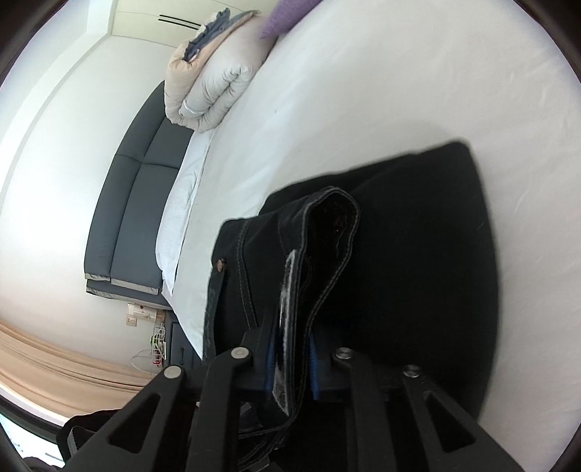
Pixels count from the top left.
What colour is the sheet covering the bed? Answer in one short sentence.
The sheet is white.
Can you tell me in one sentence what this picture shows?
A black gripper reaches over a bed with a pale sheet, where a dark piece of cloth lies in front of it and folded bedding sits further back.
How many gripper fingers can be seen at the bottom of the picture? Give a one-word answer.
Two
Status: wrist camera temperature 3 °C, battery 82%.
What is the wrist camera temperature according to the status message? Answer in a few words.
It is 3 °C.
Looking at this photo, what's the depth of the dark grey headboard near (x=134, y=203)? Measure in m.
about 1.369 m
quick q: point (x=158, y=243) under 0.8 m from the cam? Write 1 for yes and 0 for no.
0
